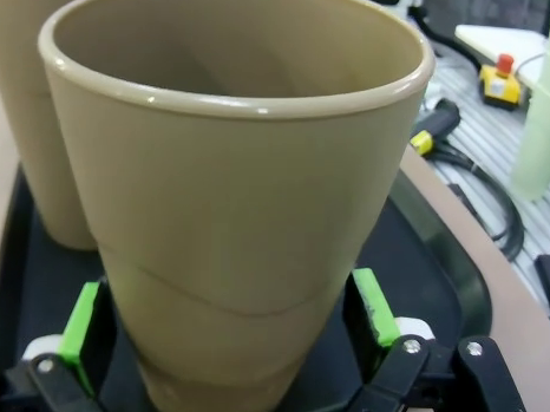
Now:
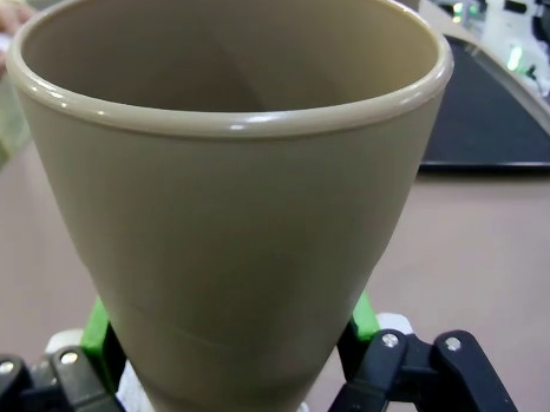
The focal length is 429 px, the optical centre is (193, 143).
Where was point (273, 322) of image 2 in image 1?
on the gripper
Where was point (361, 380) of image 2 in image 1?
on the gripper
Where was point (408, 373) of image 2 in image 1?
on the gripper
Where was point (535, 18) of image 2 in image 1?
[411, 8]
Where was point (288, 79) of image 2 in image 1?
moved
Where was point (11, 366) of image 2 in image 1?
on the gripper
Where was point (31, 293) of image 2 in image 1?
out of view
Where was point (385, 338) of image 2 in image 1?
on the gripper
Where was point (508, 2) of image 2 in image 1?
out of view
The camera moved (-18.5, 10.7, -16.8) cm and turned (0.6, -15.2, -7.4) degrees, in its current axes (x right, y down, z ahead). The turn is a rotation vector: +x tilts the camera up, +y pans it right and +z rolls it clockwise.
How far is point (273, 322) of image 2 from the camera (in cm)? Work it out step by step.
Same point in image 1: it moves with the camera, so can't triangulate
Estimated depth ≈ 7.4 cm
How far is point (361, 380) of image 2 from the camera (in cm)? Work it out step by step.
Same point in image 1: it moves with the camera, so can't triangulate
Estimated depth ≈ 7.8 cm
